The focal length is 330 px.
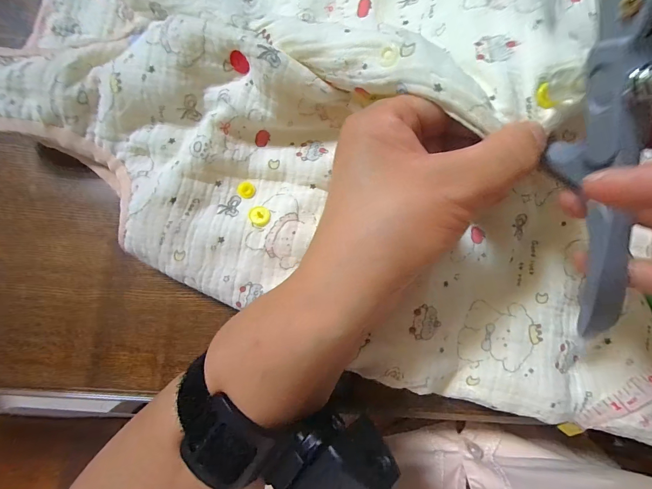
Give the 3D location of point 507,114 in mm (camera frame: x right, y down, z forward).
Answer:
(80, -58, 145)

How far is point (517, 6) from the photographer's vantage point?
0.162 metres

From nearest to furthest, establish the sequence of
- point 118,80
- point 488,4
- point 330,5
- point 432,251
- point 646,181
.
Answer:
point 646,181 < point 432,251 < point 488,4 < point 118,80 < point 330,5

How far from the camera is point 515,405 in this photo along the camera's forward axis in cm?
18.7

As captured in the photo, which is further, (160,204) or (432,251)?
(160,204)

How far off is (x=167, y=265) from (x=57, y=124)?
0.364ft

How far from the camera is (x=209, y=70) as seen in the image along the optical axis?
18.9cm

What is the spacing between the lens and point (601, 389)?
191 mm

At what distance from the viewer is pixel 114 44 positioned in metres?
0.208

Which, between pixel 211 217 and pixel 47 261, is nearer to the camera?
pixel 211 217

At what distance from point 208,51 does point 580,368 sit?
28.4 centimetres

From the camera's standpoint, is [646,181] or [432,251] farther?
[432,251]

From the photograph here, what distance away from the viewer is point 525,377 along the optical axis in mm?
186

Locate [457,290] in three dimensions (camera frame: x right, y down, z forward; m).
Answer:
(0.076, 0.027, 0.189)

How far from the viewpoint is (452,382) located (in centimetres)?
19.6

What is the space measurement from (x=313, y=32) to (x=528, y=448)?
11.93 inches

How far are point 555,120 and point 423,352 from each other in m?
0.128

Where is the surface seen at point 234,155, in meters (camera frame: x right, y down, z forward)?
(-0.055, -0.054, 0.198)

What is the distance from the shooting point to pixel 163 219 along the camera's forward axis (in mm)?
188

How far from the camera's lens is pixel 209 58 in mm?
184

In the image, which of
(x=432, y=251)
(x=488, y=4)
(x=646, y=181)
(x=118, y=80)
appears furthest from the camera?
(x=118, y=80)

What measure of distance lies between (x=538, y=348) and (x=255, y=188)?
0.193 m

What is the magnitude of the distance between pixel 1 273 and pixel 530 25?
28.4cm
